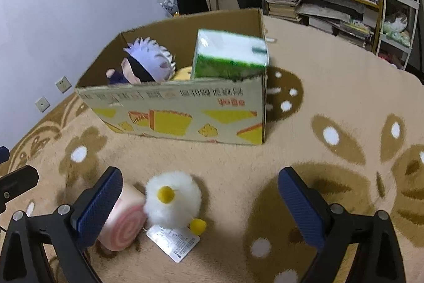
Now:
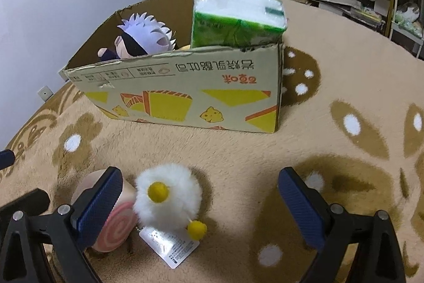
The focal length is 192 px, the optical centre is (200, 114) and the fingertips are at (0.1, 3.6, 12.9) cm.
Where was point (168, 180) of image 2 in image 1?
[174, 184]
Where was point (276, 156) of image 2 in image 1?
[263, 164]
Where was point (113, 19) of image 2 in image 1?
[118, 40]
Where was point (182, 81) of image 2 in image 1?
[184, 103]
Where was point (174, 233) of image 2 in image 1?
[177, 231]
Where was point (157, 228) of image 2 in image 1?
[163, 227]
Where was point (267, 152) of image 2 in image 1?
[255, 160]
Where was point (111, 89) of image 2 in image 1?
[120, 107]
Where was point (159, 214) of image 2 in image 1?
[167, 214]
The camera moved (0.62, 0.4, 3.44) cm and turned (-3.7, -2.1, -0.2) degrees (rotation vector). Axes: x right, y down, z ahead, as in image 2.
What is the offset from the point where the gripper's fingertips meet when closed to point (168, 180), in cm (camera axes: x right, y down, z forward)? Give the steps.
In image 1: (174, 184)
Lens distortion: small
Corrected for the turn = (174, 184) rotated by (3.7, 2.1, 0.2) degrees = (181, 170)
Parallax in x = 181 − 168 = 13 px
Pixels from centre = 181 − 200 = -19 px
Depth = (focal length × move right − pixels from centre × move ahead) ÷ parallax = (192 × 0.62 − (-19) × 3.44) ÷ 13 = (119.04 − (-65.36)) ÷ 13 = 184.4 ÷ 13 = 14.2 cm
Right of the camera ≈ -2.5 cm
Down from the camera ≈ 5.1 cm
From the fingertips = (right, down, depth) − fingertips = (-2.5, 5.1, 14.2) − (0.1, 3.6, 12.9) = (-2.6, 1.5, 1.3) cm
Would the fingertips close on that exact spot? maybe
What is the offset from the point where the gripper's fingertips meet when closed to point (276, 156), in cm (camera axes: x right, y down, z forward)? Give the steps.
In image 1: (263, 164)
Lens distortion: small
Corrected for the turn = (263, 164) rotated by (3.7, 2.1, 0.2) degrees = (270, 152)
Parallax in x = 270 − 276 = -6 px, too small to triangulate
Estimated depth ≈ 17.3 cm
Right of the camera ≈ 7.3 cm
Down from the camera ≈ 4.1 cm
From the fingertips = (right, down, depth) − fingertips = (7.3, 4.1, 17.3) − (0.1, 3.6, 12.9) = (7.2, 0.5, 4.4) cm
Would the fingertips close on that exact spot? no
